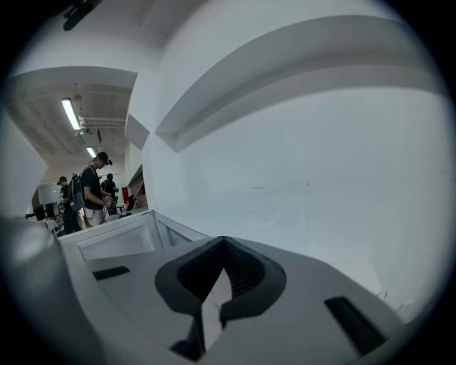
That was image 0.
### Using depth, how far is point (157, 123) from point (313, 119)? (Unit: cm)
Around 78.3 cm

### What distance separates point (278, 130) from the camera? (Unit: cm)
Around 31.8 cm

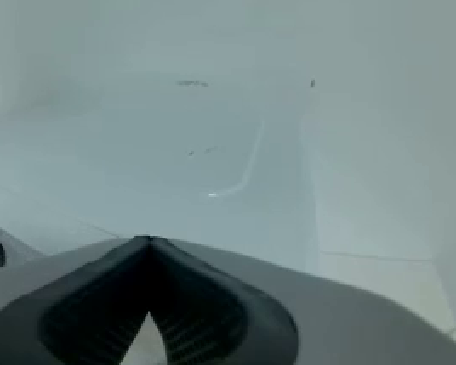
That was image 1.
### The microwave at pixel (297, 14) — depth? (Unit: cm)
Around 29.0 cm

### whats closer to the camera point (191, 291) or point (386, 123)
Point (191, 291)

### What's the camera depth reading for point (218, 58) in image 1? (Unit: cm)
Around 33.8 cm

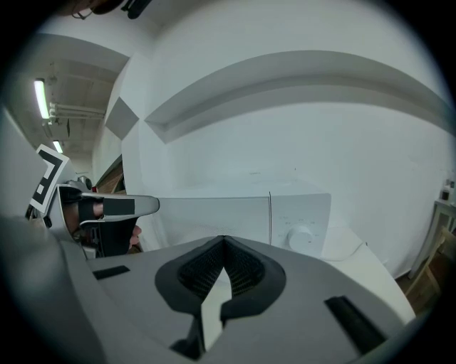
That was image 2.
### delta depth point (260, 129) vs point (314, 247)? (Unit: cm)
Around 29.3 cm

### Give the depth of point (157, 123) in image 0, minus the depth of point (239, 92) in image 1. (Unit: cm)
19.5 cm

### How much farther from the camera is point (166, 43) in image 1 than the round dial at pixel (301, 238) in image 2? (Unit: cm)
18.6 cm

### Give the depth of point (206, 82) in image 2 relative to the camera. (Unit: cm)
Around 37.3 cm

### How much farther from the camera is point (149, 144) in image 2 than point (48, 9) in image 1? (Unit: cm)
24.5 cm

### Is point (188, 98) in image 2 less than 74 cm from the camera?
Yes

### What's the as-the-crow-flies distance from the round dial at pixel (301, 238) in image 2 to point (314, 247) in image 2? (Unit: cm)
Around 4.0 cm

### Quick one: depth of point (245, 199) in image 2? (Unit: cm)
Around 21.0 cm

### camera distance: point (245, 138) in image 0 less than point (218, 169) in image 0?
Yes

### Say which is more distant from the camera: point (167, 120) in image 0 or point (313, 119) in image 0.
Point (167, 120) in image 0

